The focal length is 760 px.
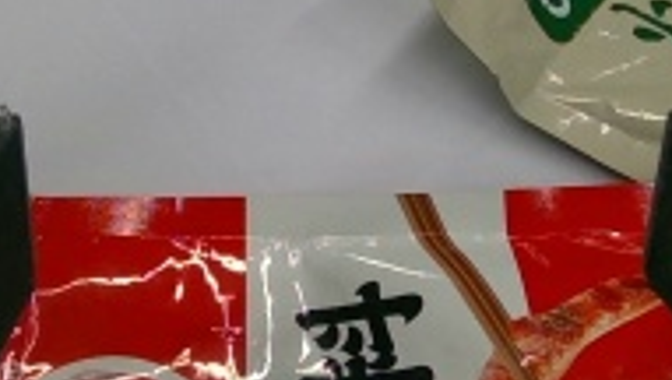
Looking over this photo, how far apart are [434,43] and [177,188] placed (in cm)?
8.4

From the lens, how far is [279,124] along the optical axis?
20.0cm

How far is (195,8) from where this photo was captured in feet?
0.72

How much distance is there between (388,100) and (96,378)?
0.334ft

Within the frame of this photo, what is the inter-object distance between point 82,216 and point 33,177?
0.03m

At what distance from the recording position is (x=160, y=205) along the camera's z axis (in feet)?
0.57

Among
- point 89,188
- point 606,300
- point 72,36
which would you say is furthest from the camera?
point 72,36

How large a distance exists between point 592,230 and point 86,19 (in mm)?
149

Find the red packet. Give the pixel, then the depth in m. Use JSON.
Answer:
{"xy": [304, 374], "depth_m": 0.160}

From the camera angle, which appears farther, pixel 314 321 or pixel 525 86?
pixel 525 86

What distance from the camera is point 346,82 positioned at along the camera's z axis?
0.21 metres

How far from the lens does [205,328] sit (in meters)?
0.16

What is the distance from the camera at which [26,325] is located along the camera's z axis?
15.8 centimetres

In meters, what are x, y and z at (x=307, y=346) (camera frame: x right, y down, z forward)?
(-0.006, 0.032, 0.163)

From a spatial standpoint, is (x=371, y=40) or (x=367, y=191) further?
(x=371, y=40)

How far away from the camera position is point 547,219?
0.573ft

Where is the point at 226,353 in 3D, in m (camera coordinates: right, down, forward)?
(-0.023, 0.034, 0.161)

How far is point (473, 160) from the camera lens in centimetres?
19.7
